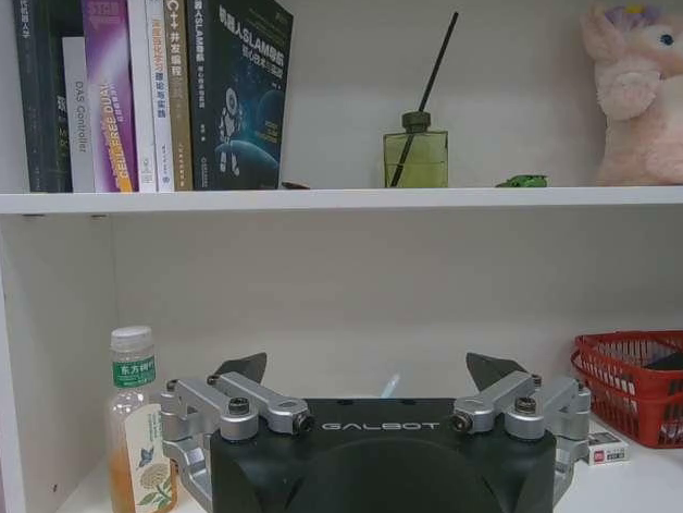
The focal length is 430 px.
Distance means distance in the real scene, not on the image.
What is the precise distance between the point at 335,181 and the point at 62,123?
35.0cm

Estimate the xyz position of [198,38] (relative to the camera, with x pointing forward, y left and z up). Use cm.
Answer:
(44.0, 14.6, 22.3)

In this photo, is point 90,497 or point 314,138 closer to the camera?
point 90,497

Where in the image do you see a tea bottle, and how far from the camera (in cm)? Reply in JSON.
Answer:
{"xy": [135, 426], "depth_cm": 43.5}

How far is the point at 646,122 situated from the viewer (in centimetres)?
55.5

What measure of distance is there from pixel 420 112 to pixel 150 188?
14.42 inches

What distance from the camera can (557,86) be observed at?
0.673 meters

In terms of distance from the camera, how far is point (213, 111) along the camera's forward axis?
1.489 feet

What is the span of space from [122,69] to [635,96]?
59.9 centimetres

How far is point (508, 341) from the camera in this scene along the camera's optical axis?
70.3 cm

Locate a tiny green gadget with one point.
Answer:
(523, 181)

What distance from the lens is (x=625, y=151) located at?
57.6cm

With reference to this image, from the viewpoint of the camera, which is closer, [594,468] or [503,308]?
[594,468]

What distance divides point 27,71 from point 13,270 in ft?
0.659

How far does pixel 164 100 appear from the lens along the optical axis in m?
0.447

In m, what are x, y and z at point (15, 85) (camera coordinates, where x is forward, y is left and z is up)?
(0.433, 0.327, 0.171)

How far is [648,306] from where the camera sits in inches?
28.42

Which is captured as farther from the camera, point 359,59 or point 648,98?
point 359,59

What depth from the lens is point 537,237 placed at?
27.23 inches
